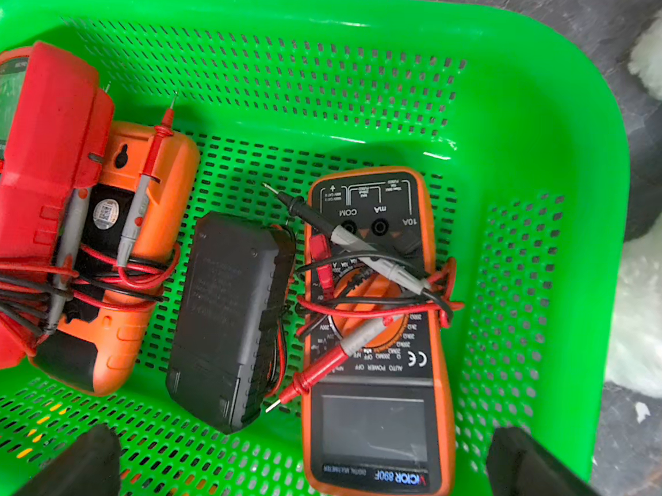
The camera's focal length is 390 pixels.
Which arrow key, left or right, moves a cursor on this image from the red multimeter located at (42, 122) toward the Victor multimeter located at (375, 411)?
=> right
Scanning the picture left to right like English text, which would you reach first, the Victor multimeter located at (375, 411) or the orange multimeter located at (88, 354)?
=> the orange multimeter
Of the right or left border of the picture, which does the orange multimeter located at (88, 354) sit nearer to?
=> left
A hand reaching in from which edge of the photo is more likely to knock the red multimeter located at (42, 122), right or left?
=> left
